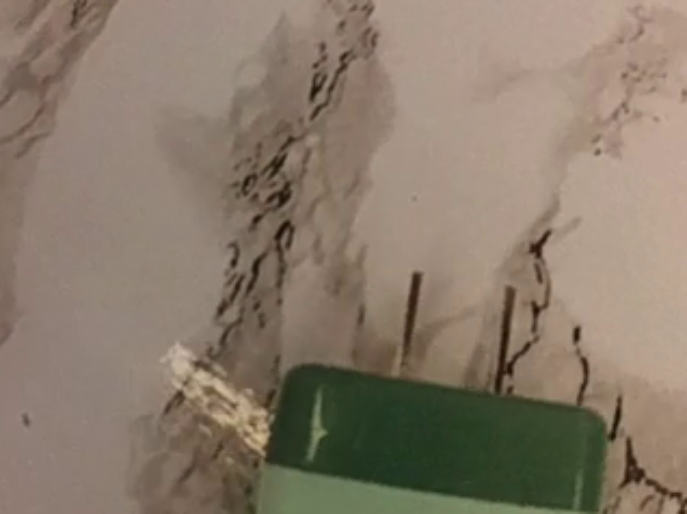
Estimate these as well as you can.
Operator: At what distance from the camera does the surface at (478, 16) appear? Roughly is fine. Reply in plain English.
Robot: The camera sees the surface at (478, 16) at a depth of 13 cm.
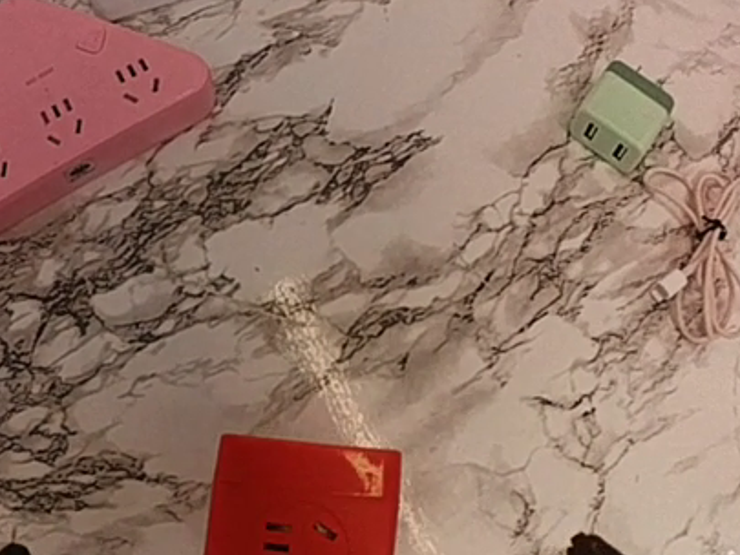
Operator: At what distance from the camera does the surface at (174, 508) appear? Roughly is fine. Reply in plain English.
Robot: The camera sees the surface at (174, 508) at a depth of 23 cm.
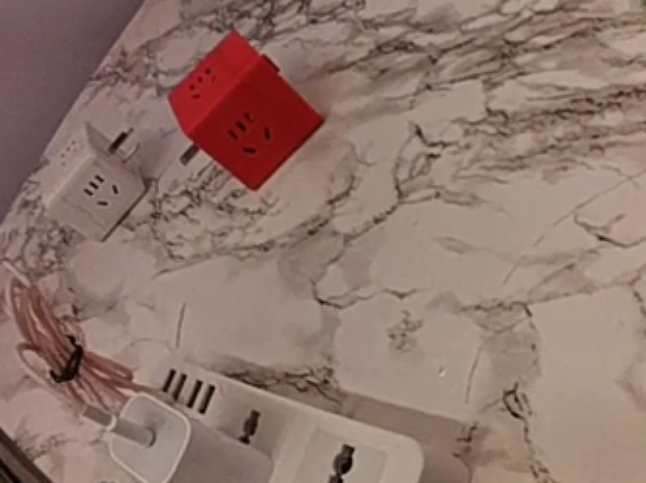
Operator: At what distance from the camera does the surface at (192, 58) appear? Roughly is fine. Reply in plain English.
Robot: The camera sees the surface at (192, 58) at a depth of 56 cm.
